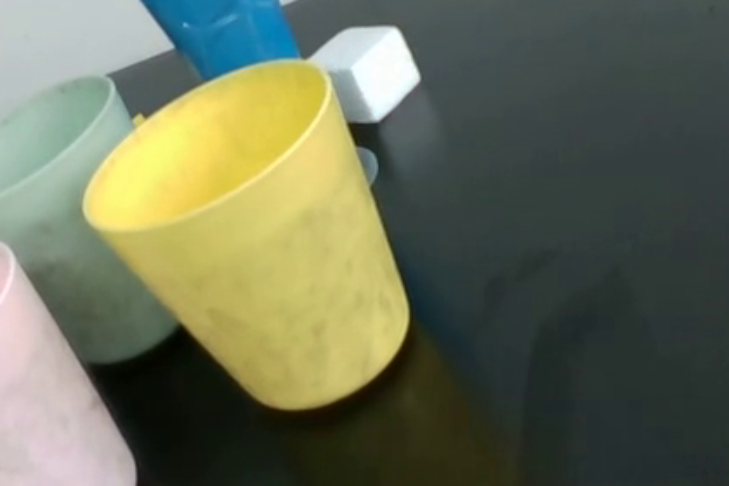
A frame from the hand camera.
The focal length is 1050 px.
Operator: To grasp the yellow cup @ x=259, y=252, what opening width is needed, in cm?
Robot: approximately 6.8 centimeters
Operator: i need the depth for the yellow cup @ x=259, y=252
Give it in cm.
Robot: approximately 26.9 centimeters
